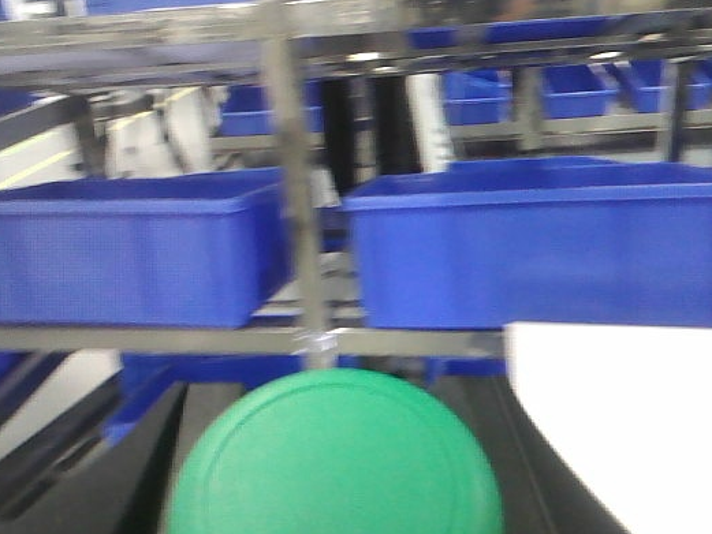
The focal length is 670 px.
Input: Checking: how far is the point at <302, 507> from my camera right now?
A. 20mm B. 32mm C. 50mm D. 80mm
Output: D
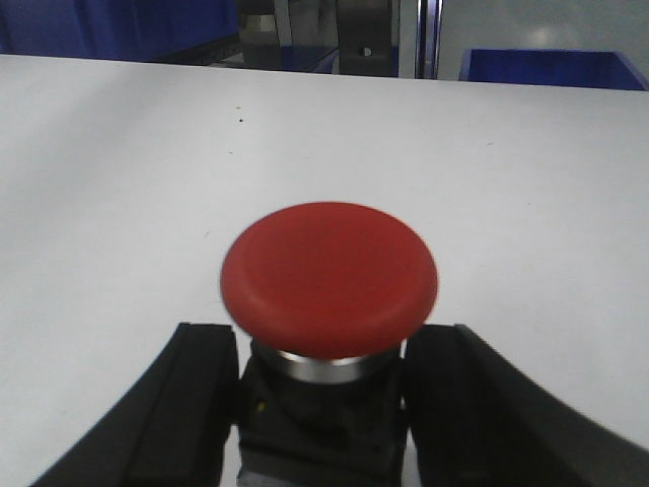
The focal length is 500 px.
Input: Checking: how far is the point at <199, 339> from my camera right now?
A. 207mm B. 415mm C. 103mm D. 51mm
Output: C
